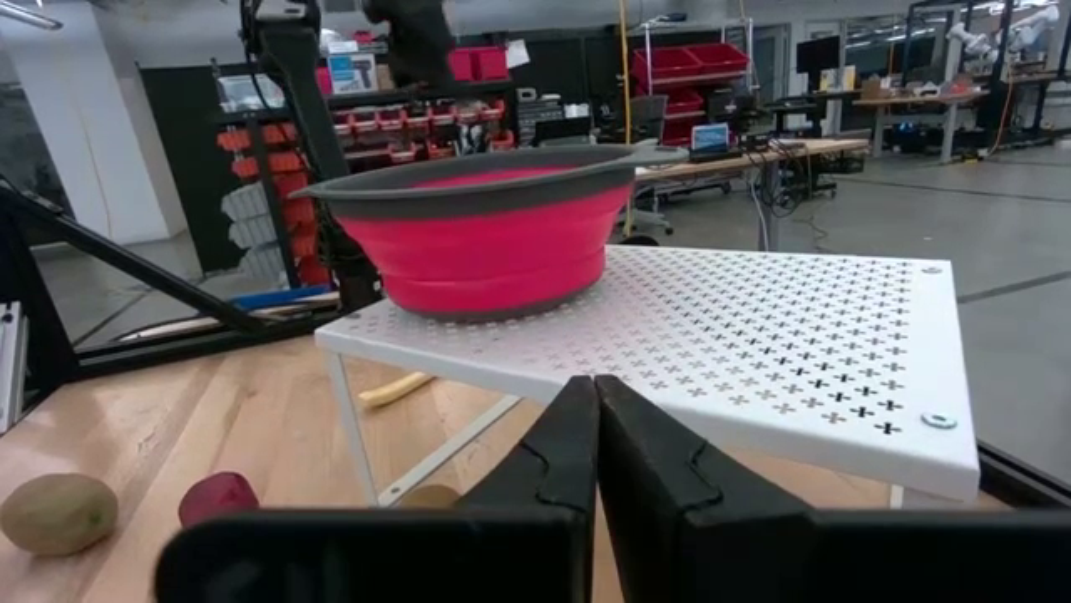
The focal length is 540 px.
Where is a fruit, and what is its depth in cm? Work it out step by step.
Location: (61, 510)
Opposite edges: (58, 474), (58, 555)
Size in the image = 555 - 474 = 81 px
Real size ~ 5.2 cm
Depth = focal length * real size / size in the image = 540 * 5.2 / 81 = 34.7 cm
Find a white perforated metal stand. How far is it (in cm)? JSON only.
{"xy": [794, 350], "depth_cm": 23.6}
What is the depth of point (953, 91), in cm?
484.9
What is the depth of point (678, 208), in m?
4.893
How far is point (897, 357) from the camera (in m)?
0.221
